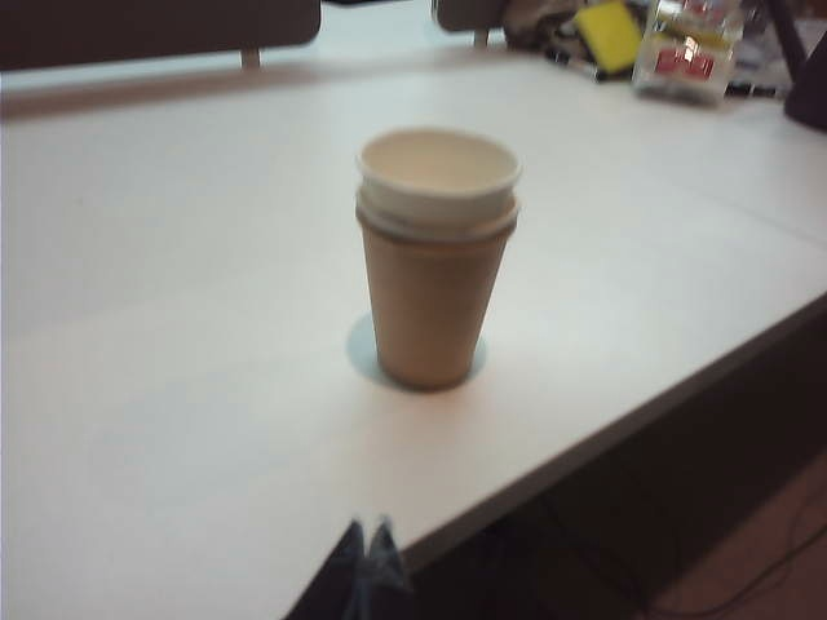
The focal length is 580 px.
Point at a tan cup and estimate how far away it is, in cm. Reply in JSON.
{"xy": [432, 251], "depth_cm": 24.7}
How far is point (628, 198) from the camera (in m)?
0.523
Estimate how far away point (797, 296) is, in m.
0.409
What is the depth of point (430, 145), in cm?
28.4
